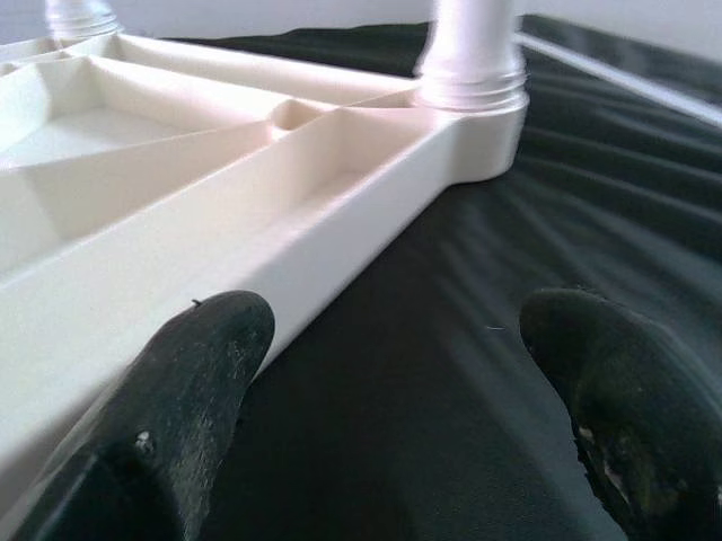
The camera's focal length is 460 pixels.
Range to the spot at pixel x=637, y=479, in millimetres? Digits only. 63
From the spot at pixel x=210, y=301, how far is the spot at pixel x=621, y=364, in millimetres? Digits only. 72
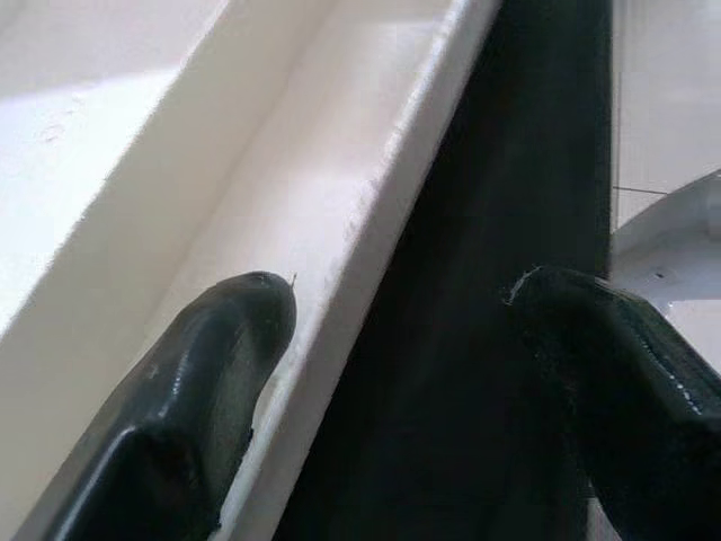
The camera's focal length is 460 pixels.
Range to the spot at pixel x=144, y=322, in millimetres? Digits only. 128
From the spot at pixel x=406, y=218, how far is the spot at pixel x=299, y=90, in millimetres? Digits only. 72
